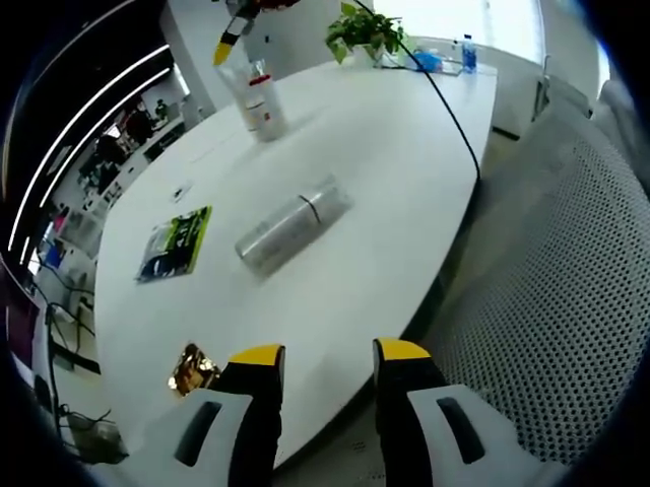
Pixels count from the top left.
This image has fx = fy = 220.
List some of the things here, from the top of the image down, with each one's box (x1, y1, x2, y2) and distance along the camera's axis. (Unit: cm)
1. white bottle: [246, 74, 287, 142]; 34.2 cm
2. white bottle: [236, 178, 350, 274]; 19.8 cm
3. gold foil wrapper: [168, 343, 220, 397]; 15.1 cm

